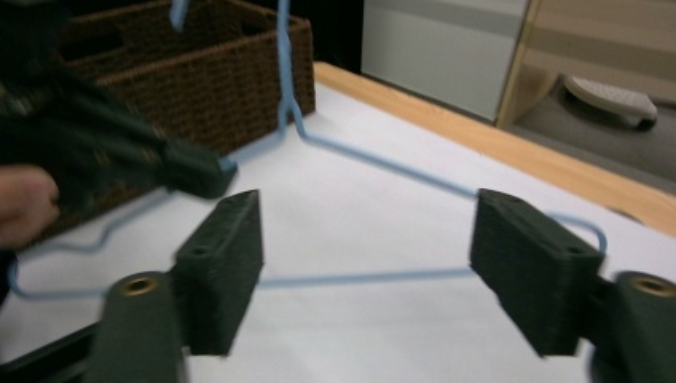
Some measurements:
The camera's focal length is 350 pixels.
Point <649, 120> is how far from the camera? Seen from the camera, point <649, 120> lies at a depth of 143.7 cm.
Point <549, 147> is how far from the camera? Seen from the camera, point <549, 147> lies at a depth of 140.1 cm.
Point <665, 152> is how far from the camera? Seen from the camera, point <665, 152> lies at a depth of 133.9 cm.
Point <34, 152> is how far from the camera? Seen from the camera, point <34, 152> lies at a depth of 15.2 cm.
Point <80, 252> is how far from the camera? Seen from the camera, point <80, 252> lies at a depth of 31.3 cm.
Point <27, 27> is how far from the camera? Seen from the camera, point <27, 27> lies at a depth of 13.5 cm.
